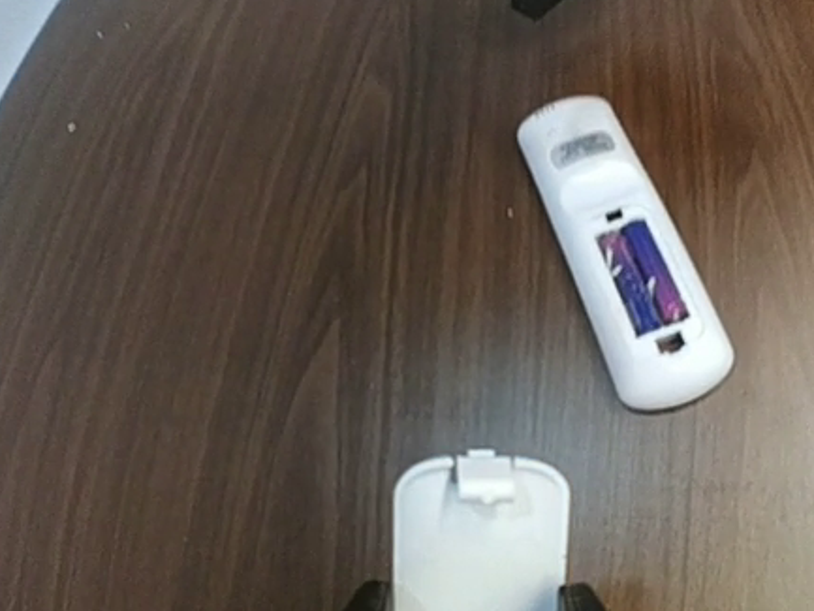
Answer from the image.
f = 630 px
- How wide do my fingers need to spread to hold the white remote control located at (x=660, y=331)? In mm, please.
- 44 mm
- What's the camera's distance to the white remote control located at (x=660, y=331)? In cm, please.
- 21.9 cm
